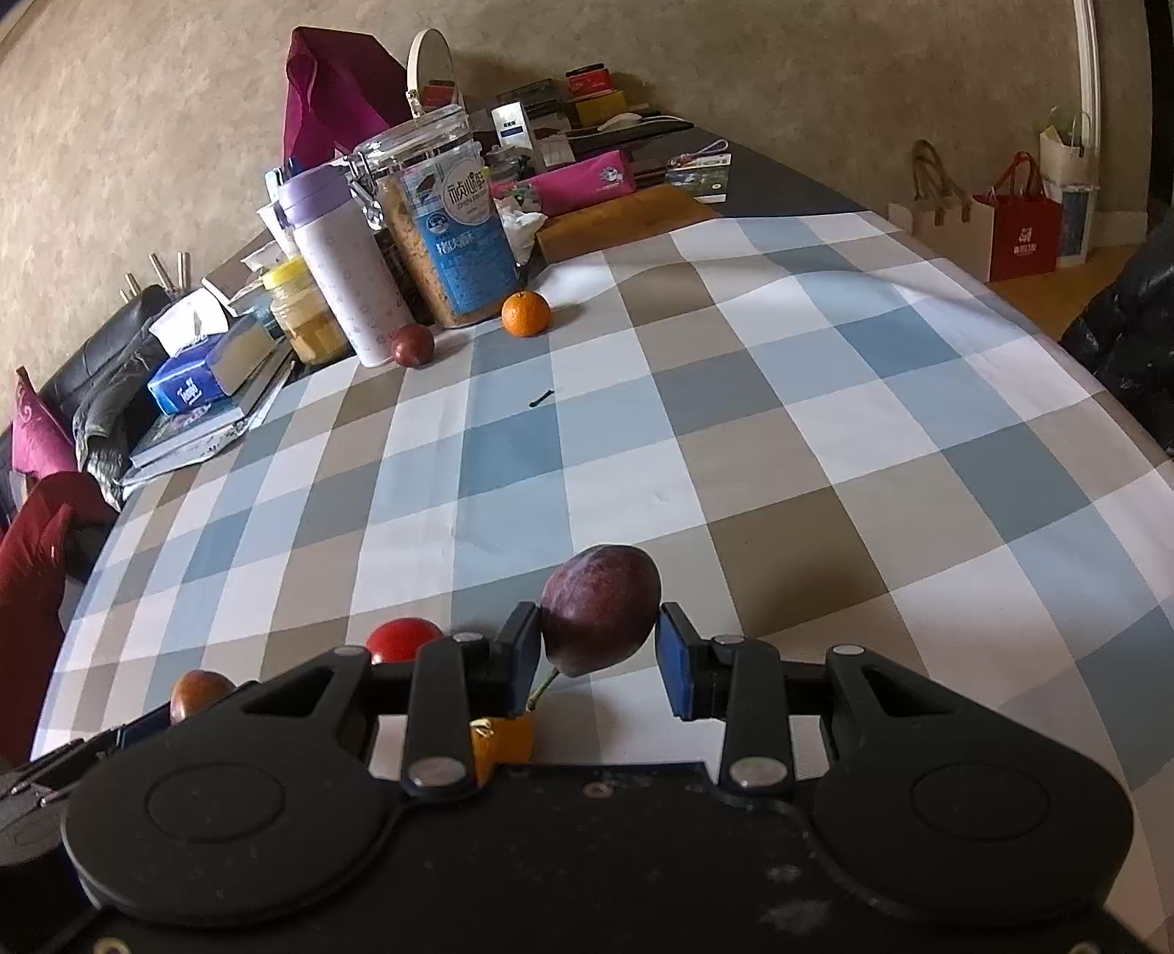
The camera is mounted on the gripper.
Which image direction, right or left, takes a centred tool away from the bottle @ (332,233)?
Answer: right
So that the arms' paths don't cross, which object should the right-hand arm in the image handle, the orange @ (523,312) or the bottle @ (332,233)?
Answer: the orange
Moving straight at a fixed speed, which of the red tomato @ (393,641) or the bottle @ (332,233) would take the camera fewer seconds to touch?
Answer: the red tomato
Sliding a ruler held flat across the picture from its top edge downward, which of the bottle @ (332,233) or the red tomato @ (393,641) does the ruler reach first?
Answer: the bottle
